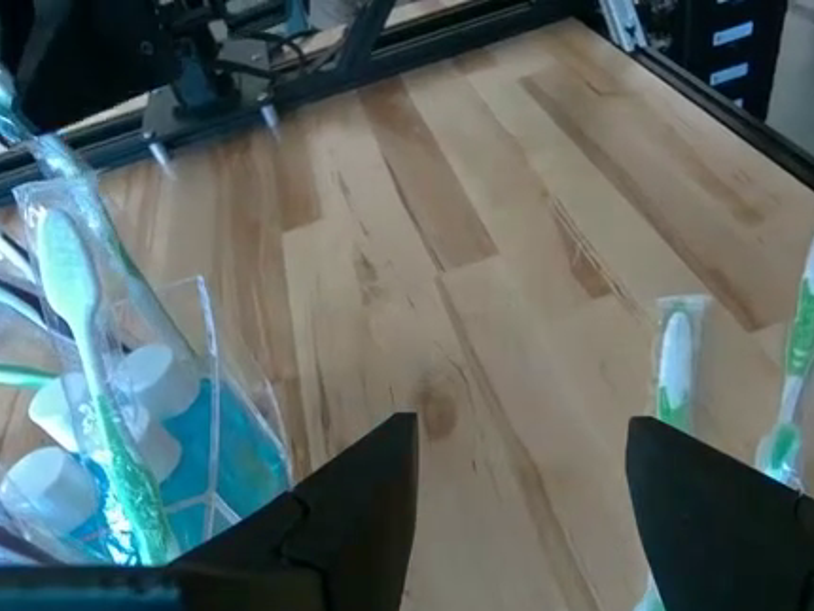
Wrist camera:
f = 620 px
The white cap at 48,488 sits 7.5 in from the camera.
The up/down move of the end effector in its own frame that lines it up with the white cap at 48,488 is 2.0 in down.
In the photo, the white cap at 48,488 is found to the left of the gripper.
